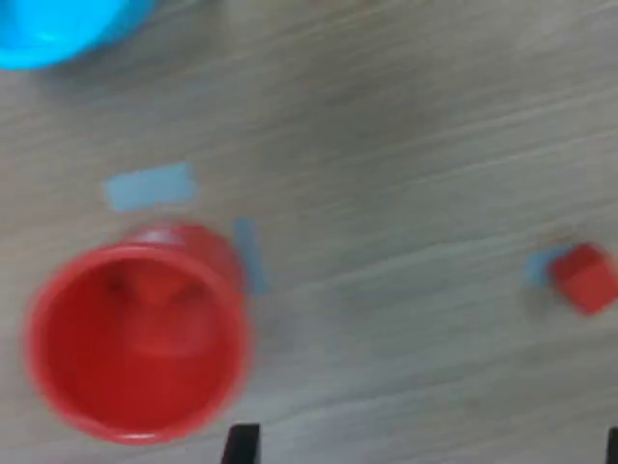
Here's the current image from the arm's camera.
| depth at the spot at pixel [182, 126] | 298 mm |
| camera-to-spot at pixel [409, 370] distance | 341 mm |
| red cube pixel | [586, 276] |
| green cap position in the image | not found |
